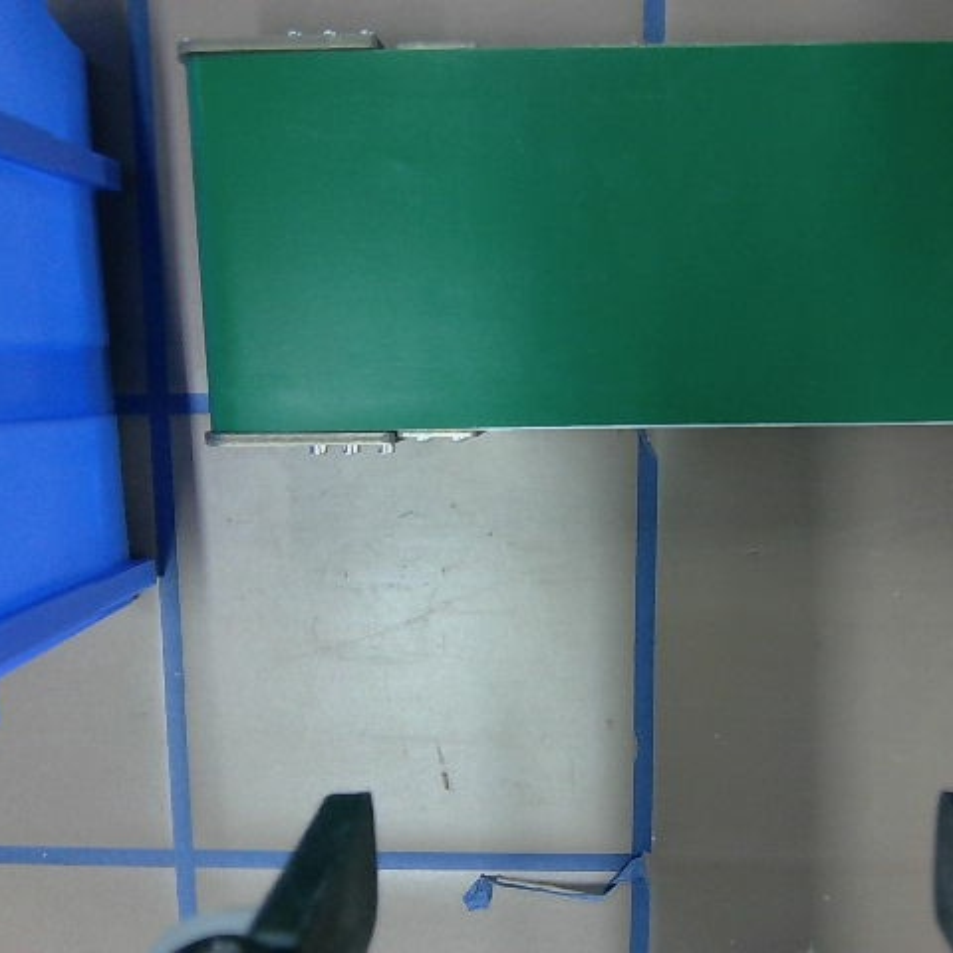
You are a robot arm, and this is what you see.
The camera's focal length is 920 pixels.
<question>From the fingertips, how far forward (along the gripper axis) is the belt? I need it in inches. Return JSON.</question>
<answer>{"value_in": 9.1}</answer>
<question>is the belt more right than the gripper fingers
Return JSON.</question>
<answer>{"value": true}</answer>
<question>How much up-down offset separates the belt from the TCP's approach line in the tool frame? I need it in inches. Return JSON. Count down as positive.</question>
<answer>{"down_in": -5.4}</answer>
